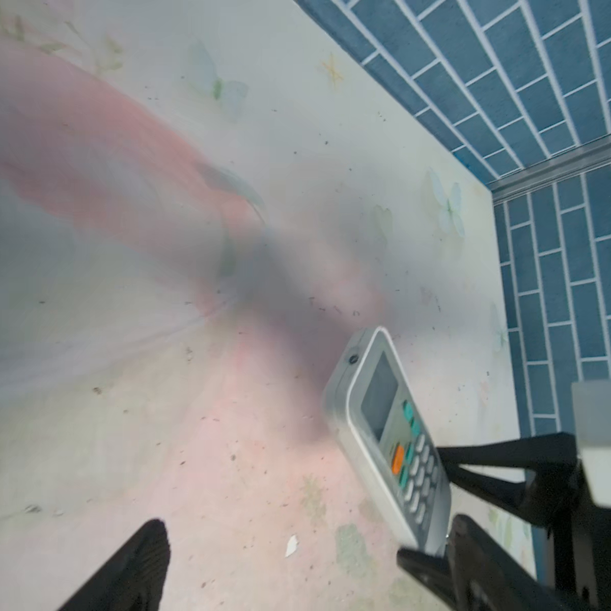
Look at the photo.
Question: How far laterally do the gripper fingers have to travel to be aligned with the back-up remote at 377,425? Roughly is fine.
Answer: Right 0.03 m.

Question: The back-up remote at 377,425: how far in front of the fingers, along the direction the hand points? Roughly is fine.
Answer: 0.06 m.

